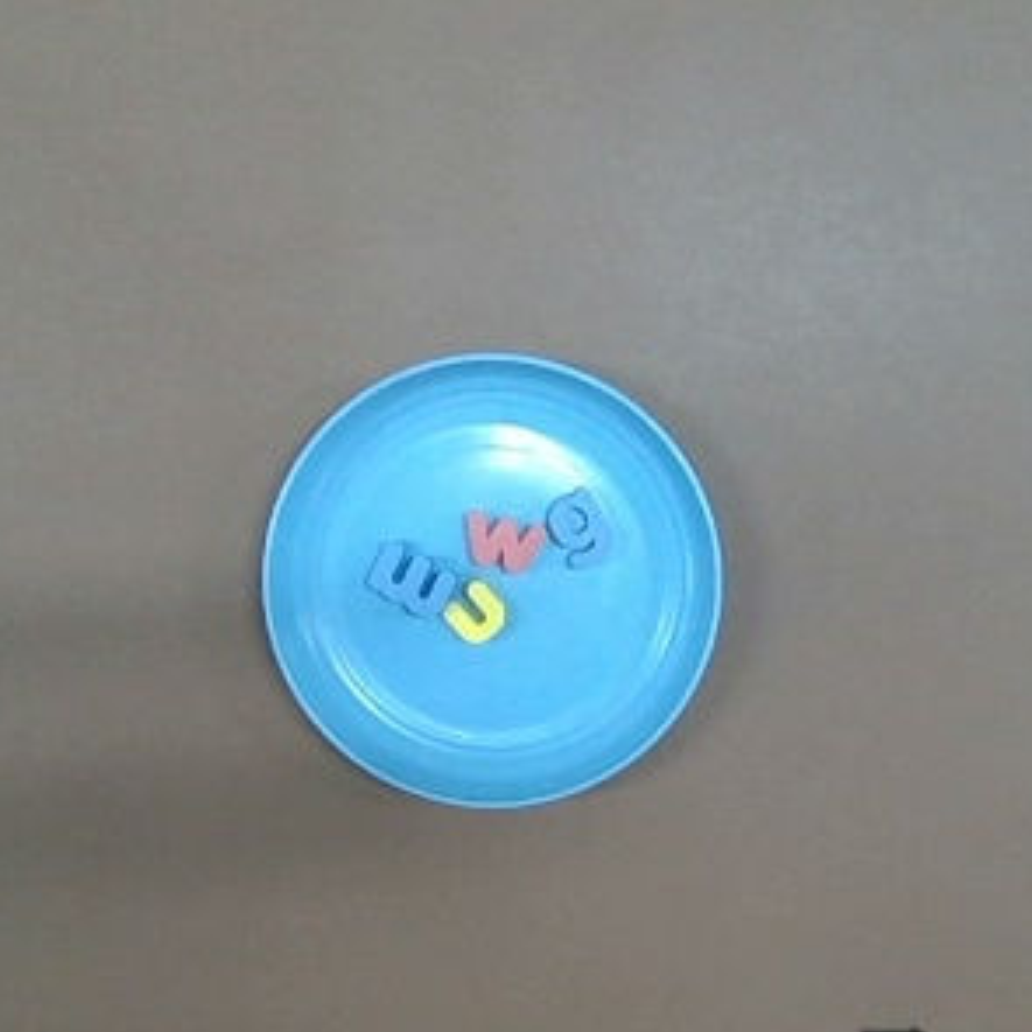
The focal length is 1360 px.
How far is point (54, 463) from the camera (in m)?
0.60
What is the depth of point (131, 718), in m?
0.61
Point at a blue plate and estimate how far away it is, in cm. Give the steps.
Pixel: (495, 564)
Edge pixels: (264, 580), (718, 580)
Apparent span = 718 − 264 = 454 px
Physical span ≈ 19.6 cm
Distance from the camera = focal length × physical span / apparent span = 1360 × 19.6 / 454 = 58.7 cm
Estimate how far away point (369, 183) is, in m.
0.58
